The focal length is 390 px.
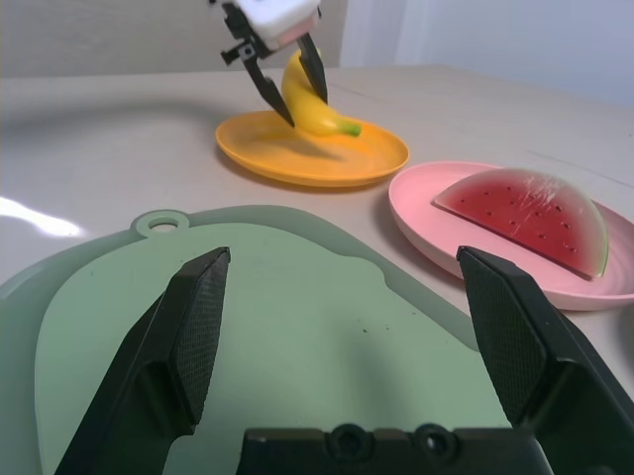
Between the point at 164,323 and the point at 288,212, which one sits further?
the point at 288,212

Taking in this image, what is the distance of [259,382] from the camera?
180 mm

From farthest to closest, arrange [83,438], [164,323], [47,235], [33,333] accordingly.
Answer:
[47,235], [33,333], [164,323], [83,438]

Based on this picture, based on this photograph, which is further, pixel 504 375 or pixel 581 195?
pixel 581 195

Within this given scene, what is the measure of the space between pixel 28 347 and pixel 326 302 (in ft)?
0.494

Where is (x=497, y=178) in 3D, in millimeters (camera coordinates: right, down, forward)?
(156, -49, 325)

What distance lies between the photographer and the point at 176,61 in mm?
916

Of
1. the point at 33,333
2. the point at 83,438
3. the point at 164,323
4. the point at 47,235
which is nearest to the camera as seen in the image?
the point at 83,438

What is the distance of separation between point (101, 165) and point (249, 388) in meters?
0.275

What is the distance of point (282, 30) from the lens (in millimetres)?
296

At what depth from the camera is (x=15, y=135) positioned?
385 millimetres

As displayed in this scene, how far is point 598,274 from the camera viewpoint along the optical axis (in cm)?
26.8

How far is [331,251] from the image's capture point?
0.913 feet

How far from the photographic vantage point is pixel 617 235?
0.303 meters

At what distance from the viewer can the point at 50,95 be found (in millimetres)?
508

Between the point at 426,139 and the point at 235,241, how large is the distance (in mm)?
343

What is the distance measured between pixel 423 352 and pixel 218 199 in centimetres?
20.6

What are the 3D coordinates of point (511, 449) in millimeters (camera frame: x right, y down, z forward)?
(31, 33, 59)

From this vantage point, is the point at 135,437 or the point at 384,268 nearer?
the point at 135,437

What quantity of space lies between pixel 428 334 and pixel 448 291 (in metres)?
0.049

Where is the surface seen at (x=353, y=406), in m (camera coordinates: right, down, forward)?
(0.019, 0.076, 0.175)

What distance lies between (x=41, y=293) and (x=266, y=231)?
14.3cm

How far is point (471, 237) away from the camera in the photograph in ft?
1.028
